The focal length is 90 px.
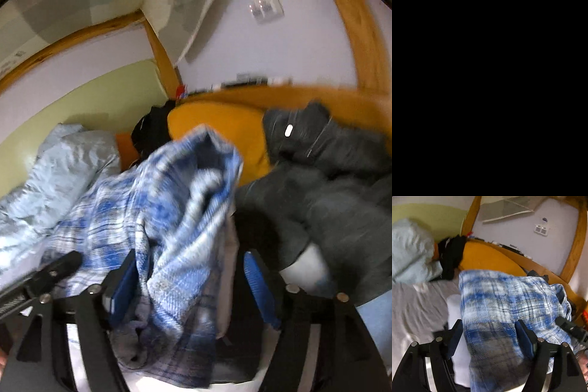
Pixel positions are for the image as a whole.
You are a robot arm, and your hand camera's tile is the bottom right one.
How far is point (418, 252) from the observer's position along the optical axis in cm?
34.5

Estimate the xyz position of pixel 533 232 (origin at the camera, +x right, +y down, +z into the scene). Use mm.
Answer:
(312, -438, 502)

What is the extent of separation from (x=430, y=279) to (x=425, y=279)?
0.036 meters

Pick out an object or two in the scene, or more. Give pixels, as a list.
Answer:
- blue plaid shirt (504, 304)
- grey bed sheet (406, 310)

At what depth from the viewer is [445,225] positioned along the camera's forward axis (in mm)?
645

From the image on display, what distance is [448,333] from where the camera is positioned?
77 millimetres

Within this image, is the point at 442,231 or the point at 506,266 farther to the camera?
the point at 442,231

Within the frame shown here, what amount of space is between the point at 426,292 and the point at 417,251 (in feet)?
0.777

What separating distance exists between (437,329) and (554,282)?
60.9 centimetres

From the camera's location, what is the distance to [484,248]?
1.837 ft

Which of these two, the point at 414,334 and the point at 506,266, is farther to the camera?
the point at 506,266

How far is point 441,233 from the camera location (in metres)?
0.674

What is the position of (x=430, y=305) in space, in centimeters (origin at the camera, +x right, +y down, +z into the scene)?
(-24.0, 4.5, 32.0)

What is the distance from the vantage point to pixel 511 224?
0.581 metres

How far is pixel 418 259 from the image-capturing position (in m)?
0.368

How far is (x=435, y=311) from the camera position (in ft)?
1.001

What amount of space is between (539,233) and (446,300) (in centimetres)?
70.7

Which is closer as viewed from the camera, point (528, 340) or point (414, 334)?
point (528, 340)
